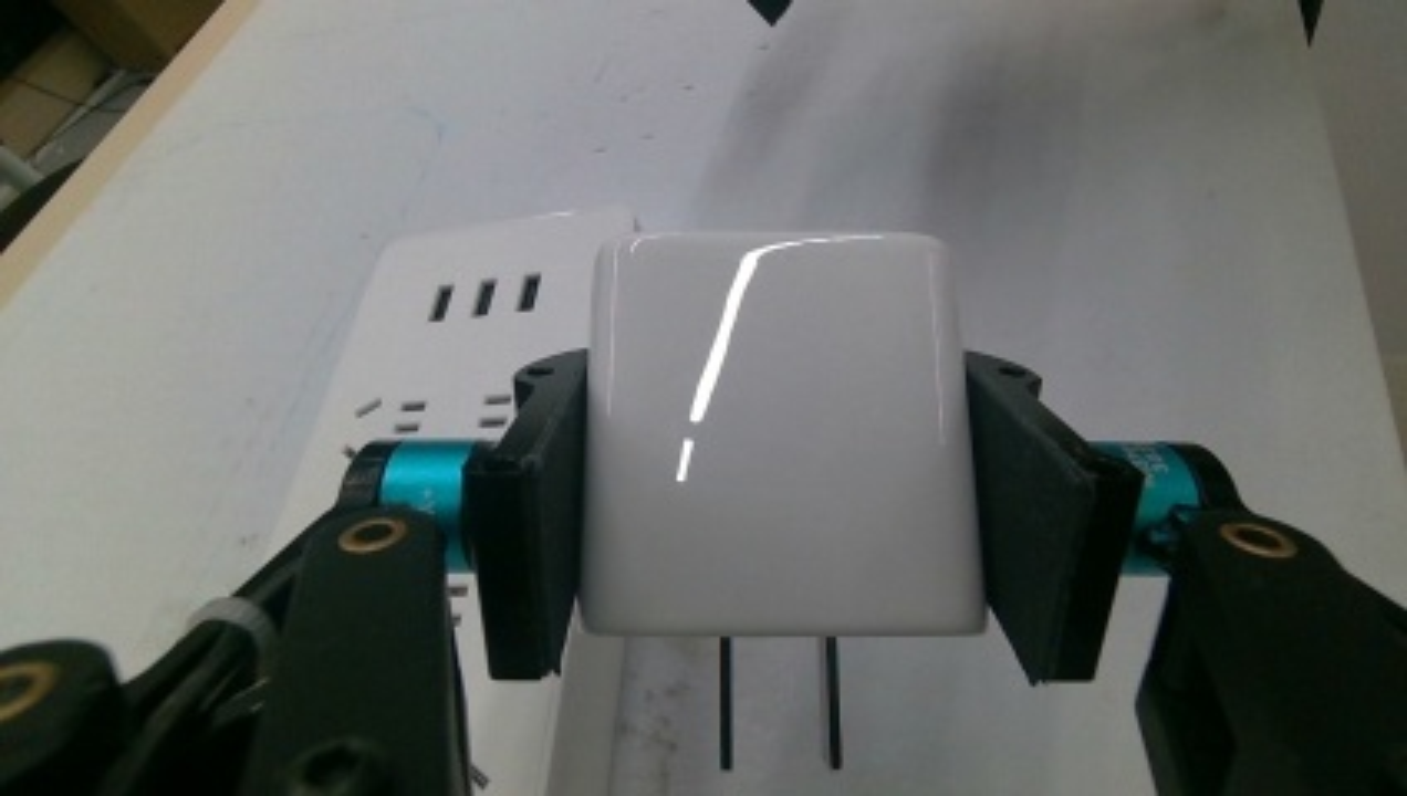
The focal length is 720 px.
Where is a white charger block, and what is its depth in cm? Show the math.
Position in the image: (784, 505)
Edge pixels: (589, 436), (967, 436)
Apparent size = 967 − 589 = 378 px
Real size ≈ 4.8 cm
Depth = focal length × real size / apparent size = 720 × 4.8 / 378 = 9.1 cm
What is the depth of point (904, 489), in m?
0.089
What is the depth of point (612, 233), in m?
0.203
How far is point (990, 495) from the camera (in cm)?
8.8
